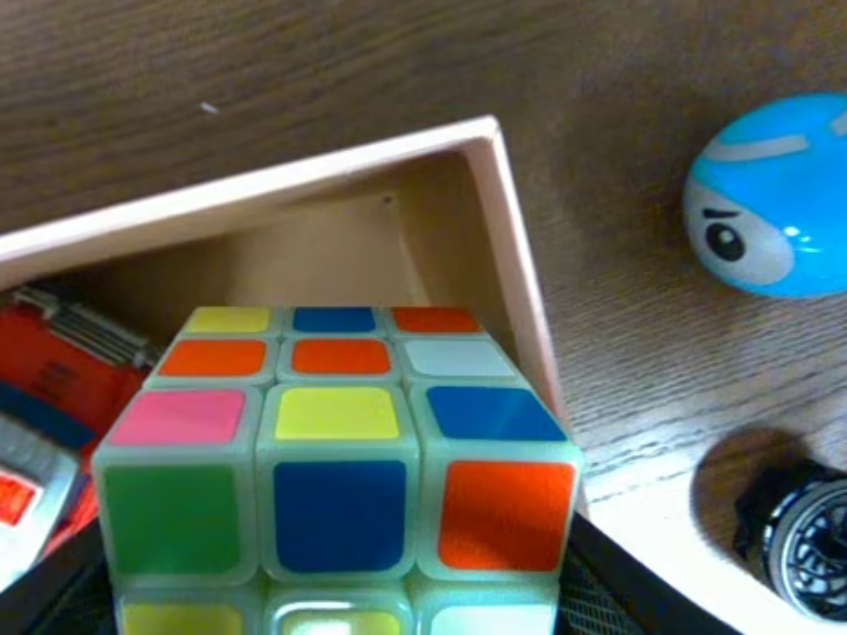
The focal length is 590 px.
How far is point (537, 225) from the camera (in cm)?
20.6
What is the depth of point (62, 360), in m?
0.15
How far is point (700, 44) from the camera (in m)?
0.20
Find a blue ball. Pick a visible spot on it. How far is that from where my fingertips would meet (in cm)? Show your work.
Where the fingertips would meet: at (337, 518), depth ~ 9.5 cm
Blue ball: at (802, 193), depth ~ 15.9 cm
Ahead = object depth - fingertip depth = 15.9 - 9.5 = 6.4 cm
Right of the fingertips ~ 12.6 cm
Down from the fingertips ~ -6.6 cm
Total distance = sqrt(ahead**2 + right**2 + down**2) = sqrt(6.4**2 + 12.6**2 + (-6.6)**2) = 15.6 cm
